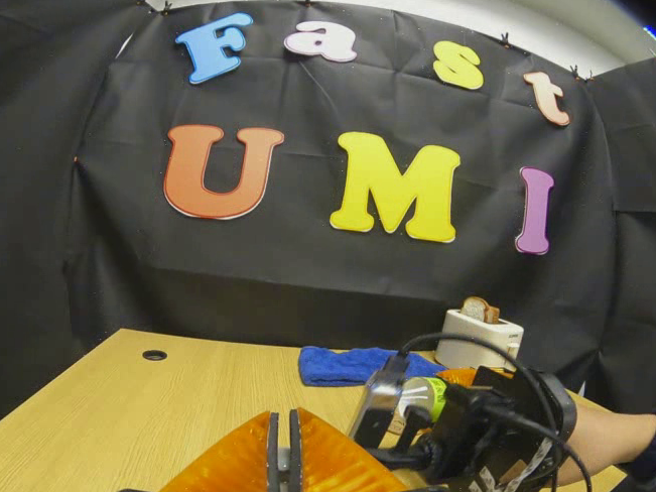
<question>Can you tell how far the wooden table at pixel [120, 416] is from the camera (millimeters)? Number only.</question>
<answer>314</answer>
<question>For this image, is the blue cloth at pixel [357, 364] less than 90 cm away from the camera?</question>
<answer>yes</answer>
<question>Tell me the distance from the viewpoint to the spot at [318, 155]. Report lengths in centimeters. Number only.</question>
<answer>81.4</answer>
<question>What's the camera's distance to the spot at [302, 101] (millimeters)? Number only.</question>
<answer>833</answer>
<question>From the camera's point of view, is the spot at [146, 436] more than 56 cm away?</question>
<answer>no</answer>
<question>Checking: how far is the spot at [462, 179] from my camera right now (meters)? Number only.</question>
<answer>0.844</answer>
